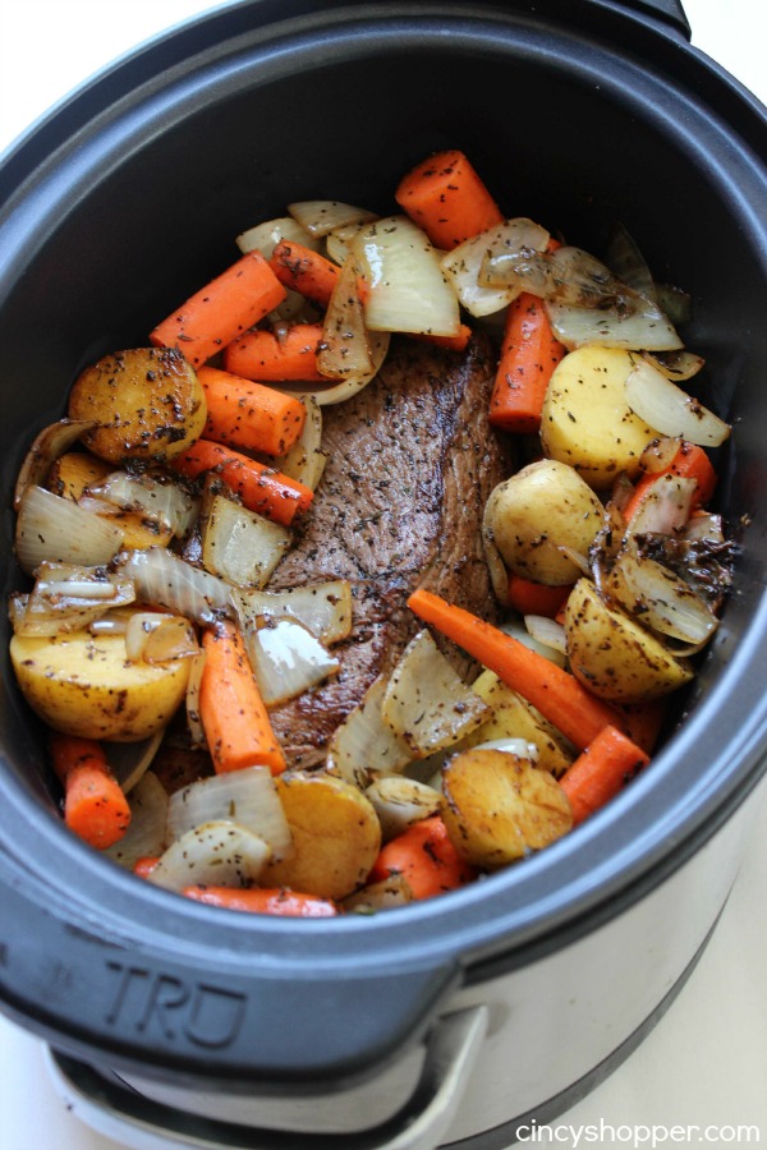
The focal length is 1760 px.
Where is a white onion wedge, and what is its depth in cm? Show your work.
Location: (430, 699)
Edges: (410, 640), (445, 746)
Size in the image = sqrt((445 - 410)**2 + (746 - 640)**2) = 112 px
Actual size ~ 3.9 cm
Depth = focal length * actual size / size in the image = 1760 * 3.9 / 112 = 61.3 cm
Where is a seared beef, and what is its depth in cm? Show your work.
Location: (396, 518)
Edges: (312, 763), (477, 337)
Size in the image = sqrt((477 - 312)**2 + (763 - 337)**2) = 457 px
Actual size ~ 17.3 cm
Depth = focal length * actual size / size in the image = 1760 * 17.3 / 457 = 66.6 cm
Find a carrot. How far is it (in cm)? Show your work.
Location: (520, 670)
Edges: (413, 593), (620, 726)
Size in the image = sqrt((620 - 413)**2 + (726 - 593)**2) = 246 px
Actual size ~ 8.8 cm
Depth = focal length * actual size / size in the image = 1760 * 8.8 / 246 = 63.0 cm
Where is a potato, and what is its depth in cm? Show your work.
Location: (96, 685)
Edges: (13, 665), (178, 705)
Size in the image = sqrt((178 - 13)**2 + (705 - 665)**2) = 170 px
Actual size ~ 5.8 cm
Depth = focal length * actual size / size in the image = 1760 * 5.8 / 170 = 60.0 cm
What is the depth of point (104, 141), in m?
0.650
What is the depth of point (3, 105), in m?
0.839
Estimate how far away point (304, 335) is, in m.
0.697
